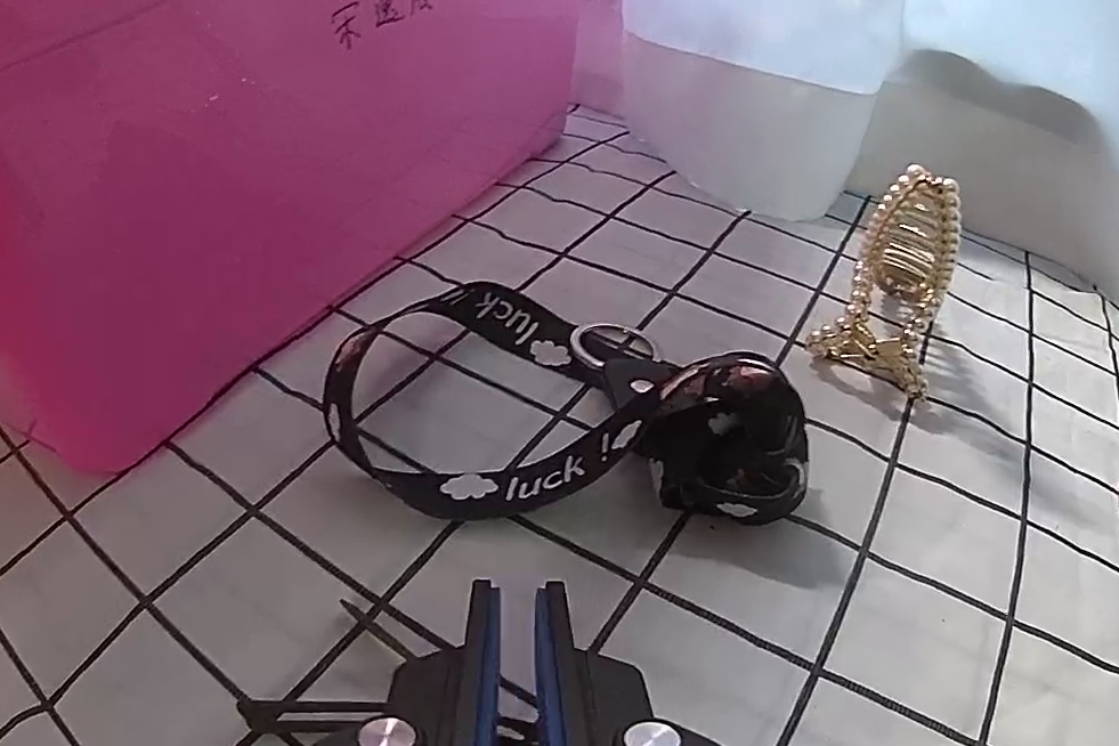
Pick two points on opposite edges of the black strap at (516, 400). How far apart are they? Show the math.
True size ≈ 11.9 cm
Edge pixels: (324, 399), (801, 402)
Size in pixels = √((801 - 324)² + (402 - 399)²) = 477 px
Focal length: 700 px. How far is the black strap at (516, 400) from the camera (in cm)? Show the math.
Distance = focal length · true size / size in pixels = 700 · 11.9 / 477 = 17.5 cm
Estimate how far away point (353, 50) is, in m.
0.18
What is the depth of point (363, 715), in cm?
13.9
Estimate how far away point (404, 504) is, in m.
0.18
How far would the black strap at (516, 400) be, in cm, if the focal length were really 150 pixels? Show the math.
Distance = focal length · true size / size in pixels = 150 · 11.9 / 477 = 3.7 cm
